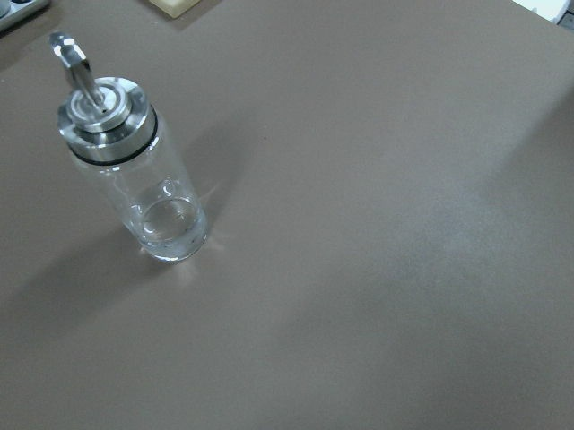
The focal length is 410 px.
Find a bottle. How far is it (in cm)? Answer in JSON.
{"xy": [118, 139], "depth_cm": 22.4}
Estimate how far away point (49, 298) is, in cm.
35.4
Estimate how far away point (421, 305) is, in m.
0.350
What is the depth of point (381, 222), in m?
0.381
